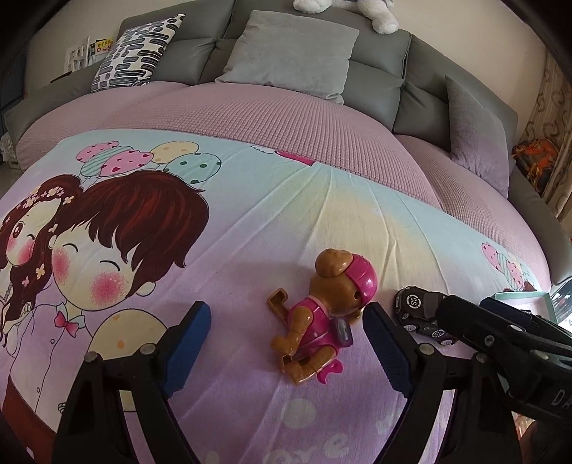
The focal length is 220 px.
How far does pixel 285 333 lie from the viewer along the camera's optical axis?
0.385 ft

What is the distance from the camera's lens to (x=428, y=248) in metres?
0.192

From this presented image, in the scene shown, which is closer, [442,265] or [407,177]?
[442,265]

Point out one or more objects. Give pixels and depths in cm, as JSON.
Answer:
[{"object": "printed blanket", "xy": [250, 221], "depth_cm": 16.4}]

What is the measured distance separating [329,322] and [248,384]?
0.174 feet

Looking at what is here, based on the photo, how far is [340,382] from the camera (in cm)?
10.4

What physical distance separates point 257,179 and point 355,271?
132 millimetres

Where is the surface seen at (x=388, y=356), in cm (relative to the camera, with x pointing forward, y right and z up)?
(8.1, 4.6, -4.9)

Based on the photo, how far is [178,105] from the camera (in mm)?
344

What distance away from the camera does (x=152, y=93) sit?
0.465 meters

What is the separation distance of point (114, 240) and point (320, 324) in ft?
0.486

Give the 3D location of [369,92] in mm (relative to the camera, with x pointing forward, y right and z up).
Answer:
(602, 304, 552)

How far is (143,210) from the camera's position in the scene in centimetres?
14.6

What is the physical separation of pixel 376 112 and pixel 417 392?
85.2 centimetres

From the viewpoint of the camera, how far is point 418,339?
128mm

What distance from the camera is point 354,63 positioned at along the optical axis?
0.572 metres

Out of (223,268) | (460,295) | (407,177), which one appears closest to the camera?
(223,268)

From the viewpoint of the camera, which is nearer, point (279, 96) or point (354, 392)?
point (354, 392)
